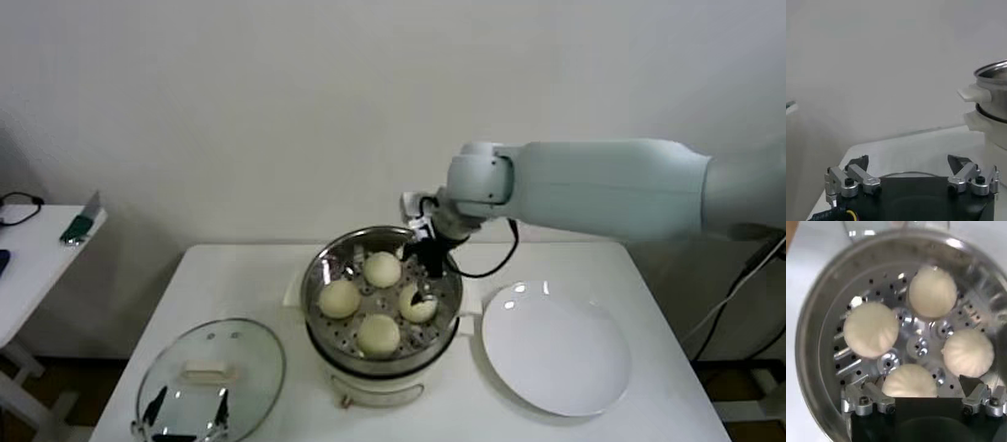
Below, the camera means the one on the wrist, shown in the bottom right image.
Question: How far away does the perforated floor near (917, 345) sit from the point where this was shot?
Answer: 11.6 inches.

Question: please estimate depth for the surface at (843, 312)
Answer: 11.6 inches.

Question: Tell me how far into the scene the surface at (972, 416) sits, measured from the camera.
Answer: 5.5 inches.

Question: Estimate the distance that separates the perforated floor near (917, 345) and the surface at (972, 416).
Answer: 6.4 inches.

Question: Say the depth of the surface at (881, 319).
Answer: 10.2 inches.

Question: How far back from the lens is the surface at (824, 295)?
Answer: 9.8 inches.

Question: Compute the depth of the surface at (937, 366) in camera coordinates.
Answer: 11.4 inches.

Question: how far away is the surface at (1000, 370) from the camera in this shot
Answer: 11.0 inches.

